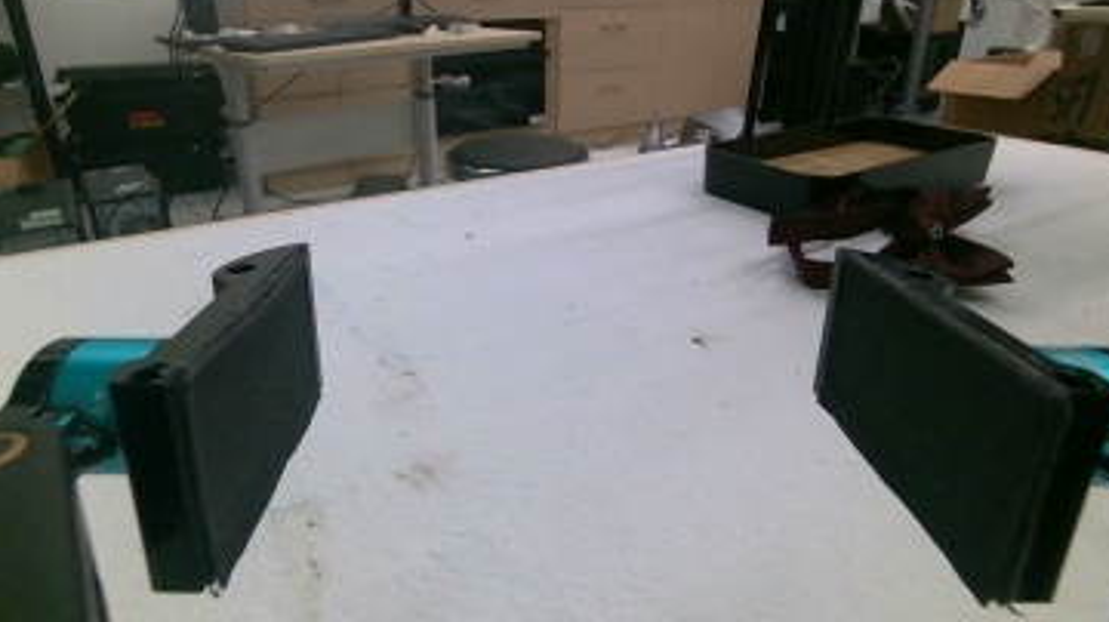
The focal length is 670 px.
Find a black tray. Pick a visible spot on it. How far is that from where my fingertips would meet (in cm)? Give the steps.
Where the fingertips would meet: at (559, 297), depth ≈ 11.4 cm
Black tray: at (759, 180), depth ≈ 40.5 cm
Ahead = object depth − fingertip depth = 40.5 − 11.4 = 29.1 cm
Right of the fingertips ≈ 14.6 cm
Down from the fingertips ≈ -5.2 cm
Total distance = √(ahead² + right² + down²) = √(29.1² + 14.6² + (-5.2)²) = 33.0 cm
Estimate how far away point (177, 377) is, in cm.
6.3
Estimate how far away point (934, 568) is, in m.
0.17
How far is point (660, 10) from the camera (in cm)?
299.9
